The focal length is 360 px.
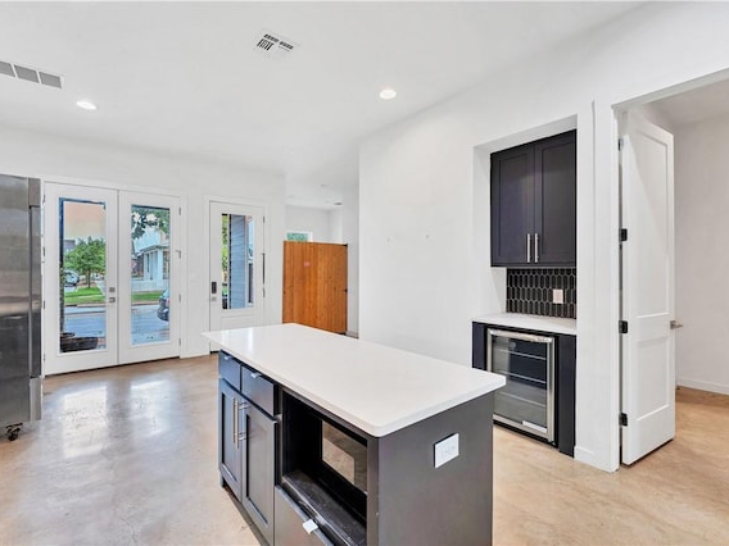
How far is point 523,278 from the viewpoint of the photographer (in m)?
3.57

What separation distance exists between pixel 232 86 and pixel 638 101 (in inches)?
124

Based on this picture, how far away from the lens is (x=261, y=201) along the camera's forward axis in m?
6.14

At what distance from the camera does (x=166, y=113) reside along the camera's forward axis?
12.5ft

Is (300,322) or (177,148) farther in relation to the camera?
(300,322)

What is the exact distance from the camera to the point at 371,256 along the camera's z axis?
14.7ft

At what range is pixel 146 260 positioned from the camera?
5110 mm

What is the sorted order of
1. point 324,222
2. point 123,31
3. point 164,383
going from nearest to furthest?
point 123,31 < point 164,383 < point 324,222

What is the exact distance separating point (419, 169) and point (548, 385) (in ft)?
7.72

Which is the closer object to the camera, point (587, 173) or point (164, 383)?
point (587, 173)

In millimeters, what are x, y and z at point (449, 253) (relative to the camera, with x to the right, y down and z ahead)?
(811, -190, 3512)

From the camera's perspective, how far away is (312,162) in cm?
569

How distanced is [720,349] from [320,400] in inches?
191

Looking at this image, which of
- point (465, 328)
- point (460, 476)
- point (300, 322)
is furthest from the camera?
point (300, 322)

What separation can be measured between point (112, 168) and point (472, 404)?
5455mm

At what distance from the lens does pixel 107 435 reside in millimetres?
2926

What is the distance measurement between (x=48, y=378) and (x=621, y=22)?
21.6 ft

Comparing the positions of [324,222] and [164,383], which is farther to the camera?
[324,222]

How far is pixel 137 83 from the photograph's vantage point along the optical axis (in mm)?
3194

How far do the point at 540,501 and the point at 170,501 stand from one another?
85.6 inches

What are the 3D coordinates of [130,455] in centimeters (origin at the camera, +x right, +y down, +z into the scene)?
(-172, 134, 262)

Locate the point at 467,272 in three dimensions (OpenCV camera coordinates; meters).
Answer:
(0.93, -0.01, 3.34)

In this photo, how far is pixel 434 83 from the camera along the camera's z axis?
3.27 m
